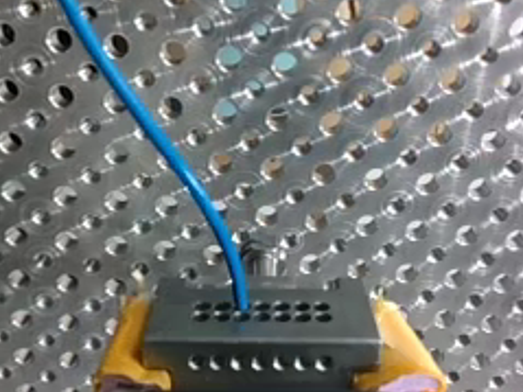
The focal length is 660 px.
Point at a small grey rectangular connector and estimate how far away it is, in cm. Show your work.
Location: (296, 344)
Opposite edges: (145, 333), (377, 333)
Size in the image = 377 - 145 = 232 px
Actual size ≈ 4.1 cm
Distance = focal length * actual size / size in the image = 660 * 4.1 / 232 = 11.7 cm
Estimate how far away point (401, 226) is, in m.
0.27
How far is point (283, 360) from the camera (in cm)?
11.8
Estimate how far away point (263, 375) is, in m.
0.12
